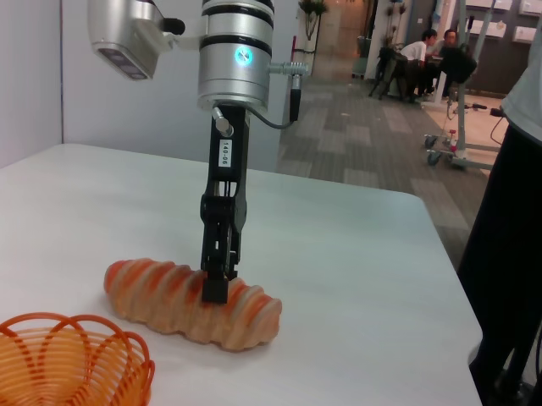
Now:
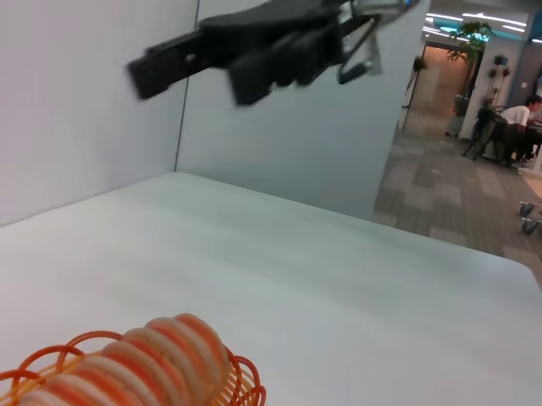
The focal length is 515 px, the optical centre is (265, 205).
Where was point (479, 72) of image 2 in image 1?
[377, 11]
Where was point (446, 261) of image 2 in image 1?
[347, 203]
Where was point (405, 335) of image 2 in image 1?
[306, 281]
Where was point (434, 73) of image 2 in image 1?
[336, 15]
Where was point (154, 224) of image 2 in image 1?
[41, 203]
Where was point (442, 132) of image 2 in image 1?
[348, 74]
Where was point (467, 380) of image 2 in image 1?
[364, 315]
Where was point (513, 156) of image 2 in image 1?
[416, 92]
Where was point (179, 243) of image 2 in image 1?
[70, 220]
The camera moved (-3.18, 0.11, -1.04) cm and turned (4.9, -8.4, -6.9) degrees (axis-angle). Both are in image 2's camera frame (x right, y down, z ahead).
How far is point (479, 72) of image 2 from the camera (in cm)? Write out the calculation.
Same point in image 1: (377, 11)
Lens distortion: small
With the camera's turn undone = (377, 11) rotated by (-4.9, 8.4, 6.9) degrees = (476, 72)
Parallax in x = 476 - 479 = -3 px, too small to triangulate
Estimated depth ≈ 497.1 cm
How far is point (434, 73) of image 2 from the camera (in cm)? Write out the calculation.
Same point in image 1: (336, 15)
Lens distortion: small
With the camera's turn undone = (336, 15) rotated by (-4.9, 8.4, 6.9) degrees = (432, 72)
Parallax in x = 432 - 434 = -2 px, too small to triangulate
Estimated depth ≈ 500.5 cm
